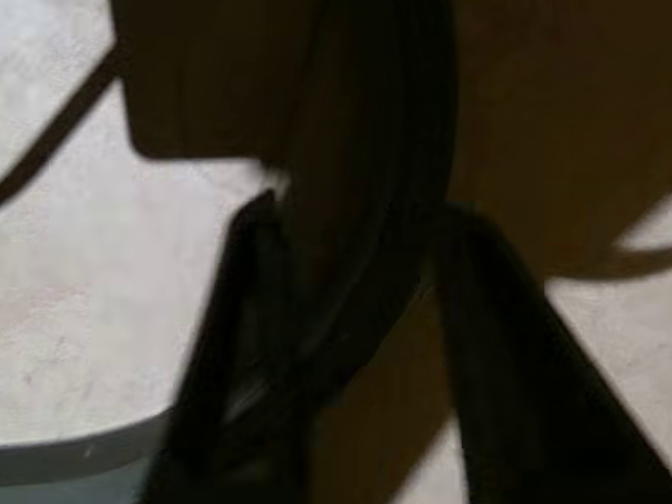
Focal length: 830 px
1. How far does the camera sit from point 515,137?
18.0 cm.
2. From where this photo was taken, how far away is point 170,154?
17.9 cm.
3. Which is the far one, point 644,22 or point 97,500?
Point 97,500.
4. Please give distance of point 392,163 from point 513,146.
3.2 cm.
